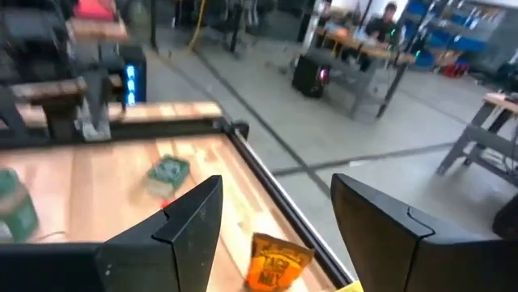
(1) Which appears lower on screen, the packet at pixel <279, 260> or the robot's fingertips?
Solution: the packet at pixel <279, 260>
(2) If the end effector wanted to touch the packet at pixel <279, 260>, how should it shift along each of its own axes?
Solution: 0.7 inches to the right, 7.9 inches down, 6.5 inches forward
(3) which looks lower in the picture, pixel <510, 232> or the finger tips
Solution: pixel <510, 232>
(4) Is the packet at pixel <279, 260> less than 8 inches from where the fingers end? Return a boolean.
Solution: false
